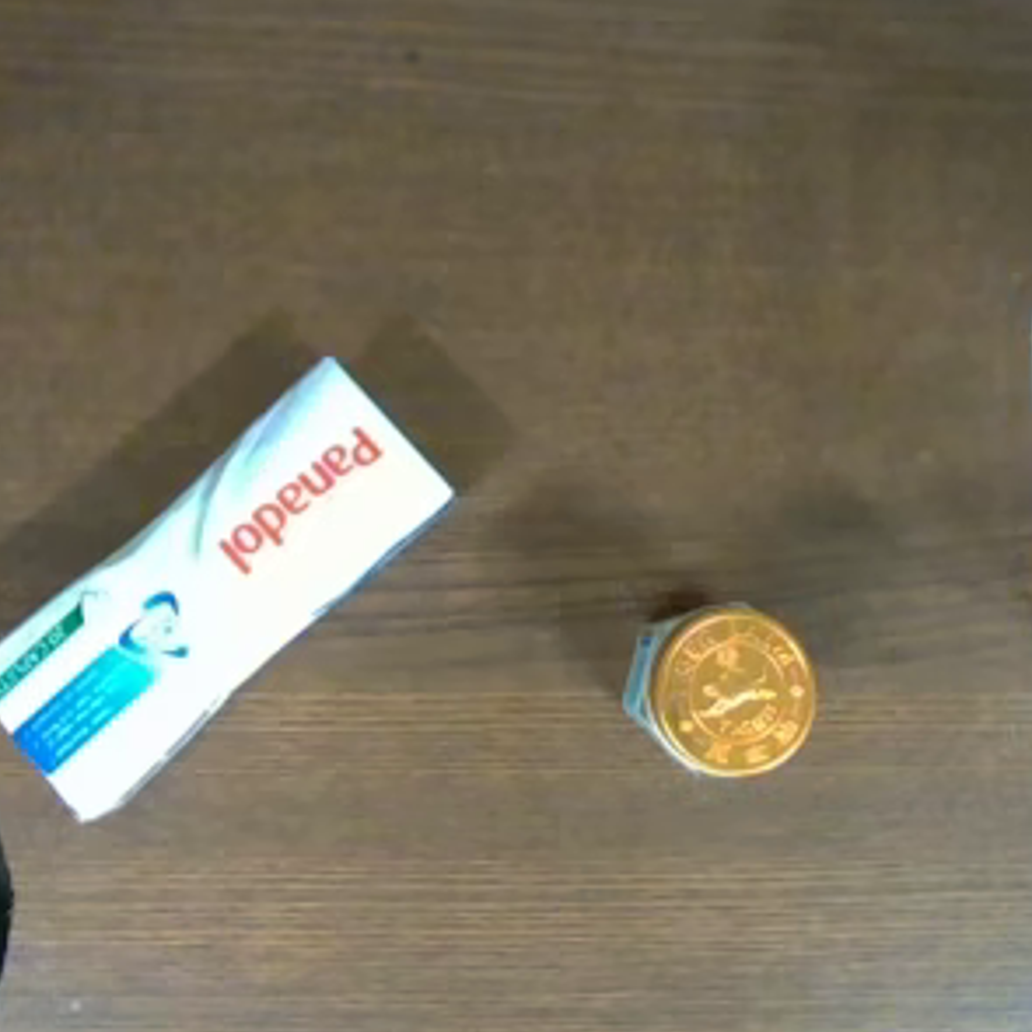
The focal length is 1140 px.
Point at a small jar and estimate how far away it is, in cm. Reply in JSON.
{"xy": [718, 694], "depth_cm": 26.8}
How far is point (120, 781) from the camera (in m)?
0.276
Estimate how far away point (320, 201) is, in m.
0.340
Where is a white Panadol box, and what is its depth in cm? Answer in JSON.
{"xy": [127, 655], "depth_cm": 27.9}
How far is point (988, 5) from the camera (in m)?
0.367
